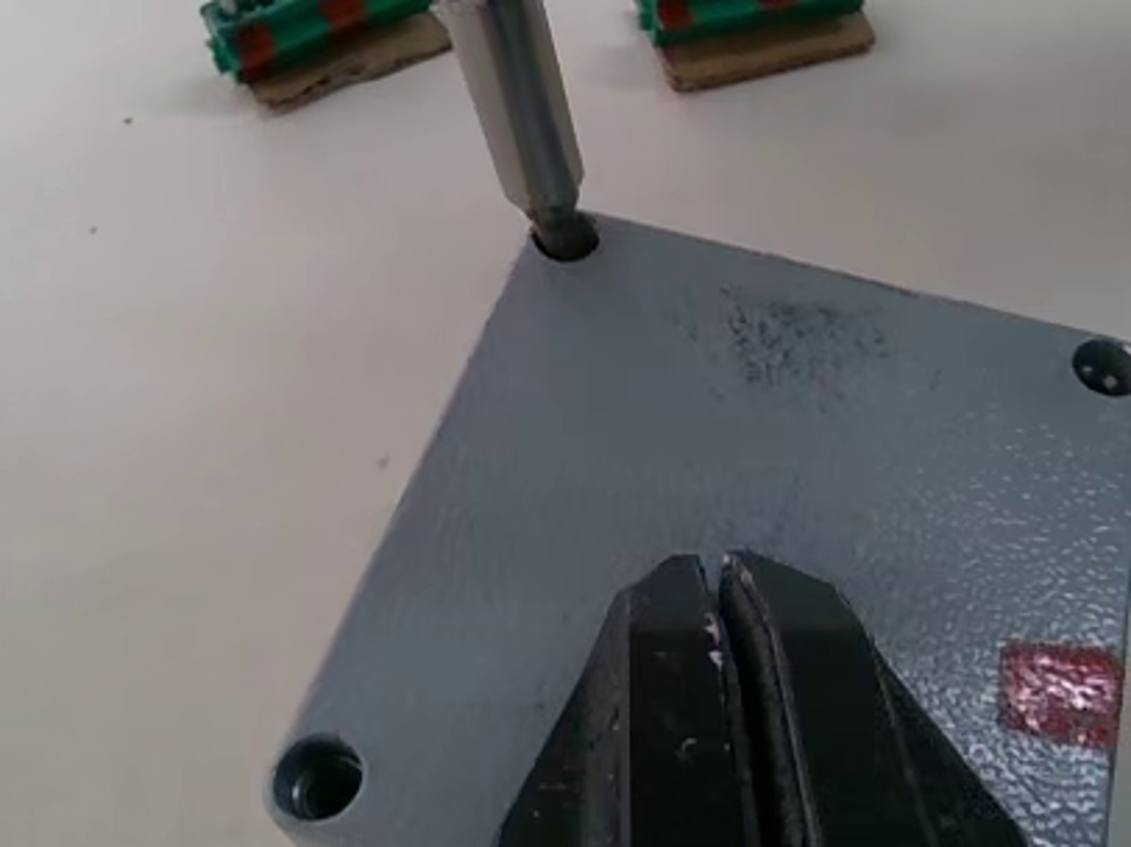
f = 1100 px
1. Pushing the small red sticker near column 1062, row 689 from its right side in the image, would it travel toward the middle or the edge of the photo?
The middle.
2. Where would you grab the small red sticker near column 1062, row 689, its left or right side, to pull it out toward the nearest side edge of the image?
Right.
